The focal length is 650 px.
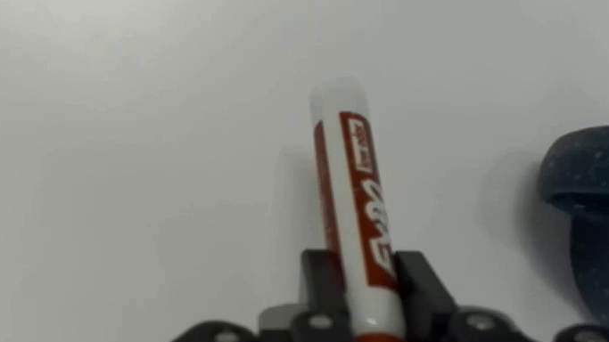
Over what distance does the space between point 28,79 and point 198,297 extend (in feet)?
0.330

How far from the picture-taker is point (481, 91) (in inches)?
11.01

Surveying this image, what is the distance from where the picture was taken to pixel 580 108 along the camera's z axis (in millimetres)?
293

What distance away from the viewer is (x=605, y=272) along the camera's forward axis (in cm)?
26.2

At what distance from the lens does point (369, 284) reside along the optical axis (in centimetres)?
15.5

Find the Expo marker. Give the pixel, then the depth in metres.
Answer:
(366, 228), 0.166 metres

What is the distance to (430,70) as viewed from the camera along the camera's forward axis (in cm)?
27.4

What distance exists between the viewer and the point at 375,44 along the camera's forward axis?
0.267 m

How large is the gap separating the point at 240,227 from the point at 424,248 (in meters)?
0.077

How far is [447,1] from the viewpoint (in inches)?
10.92

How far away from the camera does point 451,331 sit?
4.96 inches

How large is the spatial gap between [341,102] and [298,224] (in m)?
0.073

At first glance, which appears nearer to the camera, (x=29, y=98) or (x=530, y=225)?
(x=29, y=98)

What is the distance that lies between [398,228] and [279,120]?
6.5cm

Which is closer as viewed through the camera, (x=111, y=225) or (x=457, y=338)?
(x=457, y=338)

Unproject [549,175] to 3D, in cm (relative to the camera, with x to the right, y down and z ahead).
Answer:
(9.0, 0.2, 25.4)

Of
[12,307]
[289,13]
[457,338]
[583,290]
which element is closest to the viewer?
[457,338]

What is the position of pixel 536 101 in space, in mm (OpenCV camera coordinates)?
(95, -28, 287)
